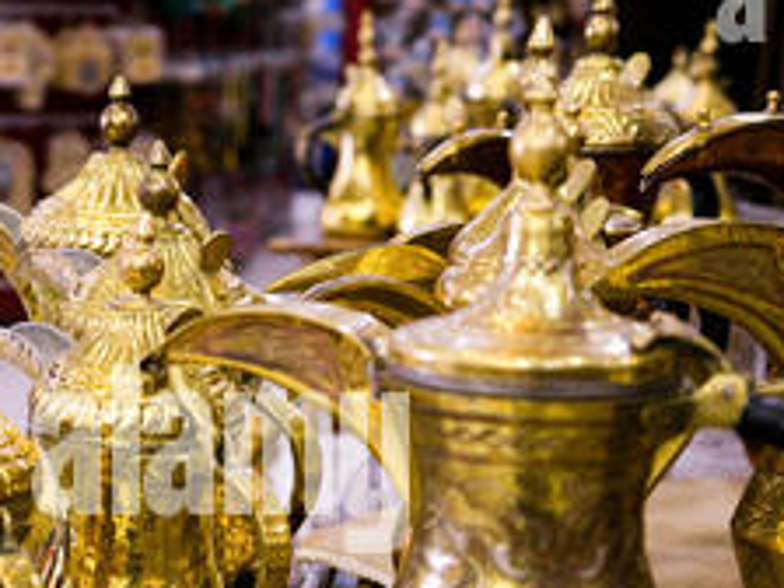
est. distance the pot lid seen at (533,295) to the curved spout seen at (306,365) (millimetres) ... 105
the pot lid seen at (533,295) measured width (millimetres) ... 107
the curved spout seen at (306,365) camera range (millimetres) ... 898
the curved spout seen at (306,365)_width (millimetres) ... 34
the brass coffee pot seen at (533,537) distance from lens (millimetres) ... 839
